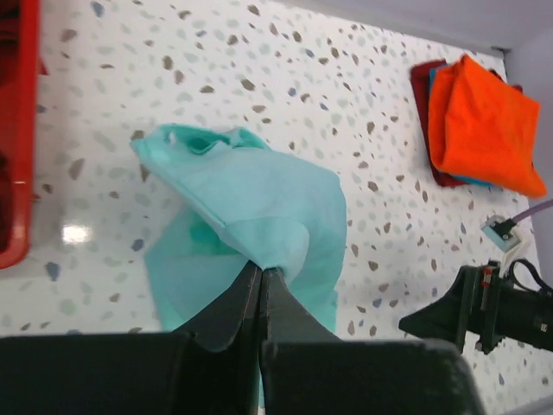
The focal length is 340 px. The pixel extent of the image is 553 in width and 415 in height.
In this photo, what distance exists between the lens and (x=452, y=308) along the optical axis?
0.378m

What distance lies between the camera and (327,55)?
0.556 meters

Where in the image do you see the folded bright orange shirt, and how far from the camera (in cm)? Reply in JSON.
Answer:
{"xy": [484, 121], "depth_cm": 56.9}

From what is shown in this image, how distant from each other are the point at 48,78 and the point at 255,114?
0.833 ft

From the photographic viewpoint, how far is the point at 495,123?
0.571m

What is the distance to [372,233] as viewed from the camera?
0.536 meters

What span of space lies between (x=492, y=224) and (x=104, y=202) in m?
0.450

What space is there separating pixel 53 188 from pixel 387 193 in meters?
0.471

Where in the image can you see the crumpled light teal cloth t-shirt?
[259,199]

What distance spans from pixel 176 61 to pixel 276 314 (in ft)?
1.490

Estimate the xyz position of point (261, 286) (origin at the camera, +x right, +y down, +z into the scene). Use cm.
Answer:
(-0.7, 2.5, 11.1)

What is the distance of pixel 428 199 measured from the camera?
594 millimetres

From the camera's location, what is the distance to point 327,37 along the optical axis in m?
0.562

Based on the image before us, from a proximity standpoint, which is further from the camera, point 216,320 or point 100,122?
point 100,122

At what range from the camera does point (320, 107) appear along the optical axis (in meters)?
0.534

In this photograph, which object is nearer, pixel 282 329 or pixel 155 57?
pixel 282 329

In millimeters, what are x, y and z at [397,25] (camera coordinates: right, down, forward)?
(218, -351, 634)

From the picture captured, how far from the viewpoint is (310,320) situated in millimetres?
82

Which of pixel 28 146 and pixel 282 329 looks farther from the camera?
pixel 28 146
